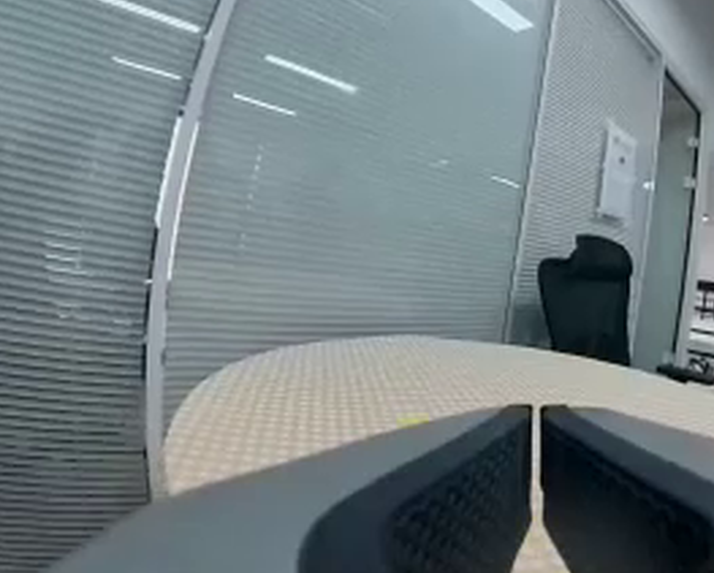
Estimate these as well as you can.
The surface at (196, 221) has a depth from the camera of 930 mm.
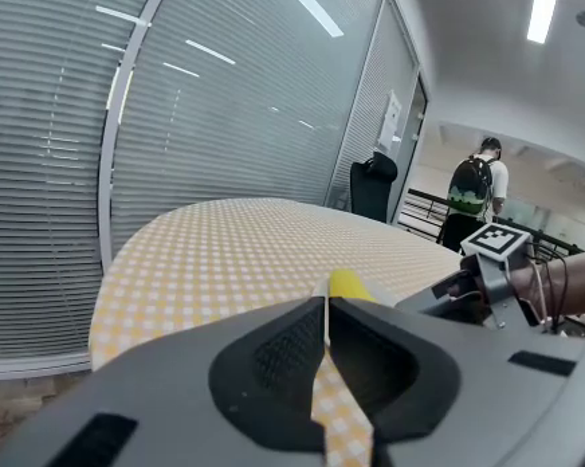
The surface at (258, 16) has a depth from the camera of 470 mm.
